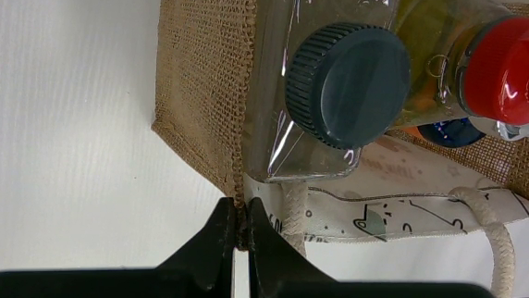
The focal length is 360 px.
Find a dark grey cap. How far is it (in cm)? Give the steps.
Location: (349, 72)
Edge pixels: (328, 143), (367, 25)
Apparent size = sqrt((367 - 328)^2 + (143 - 25)^2) = 124 px
True size ≈ 3.3 cm
Distance = focal length * true size / apparent size = 360 * 3.3 / 124 = 9.6 cm
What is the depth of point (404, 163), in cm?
23.0
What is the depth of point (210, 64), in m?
0.142
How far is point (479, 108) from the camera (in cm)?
10.8
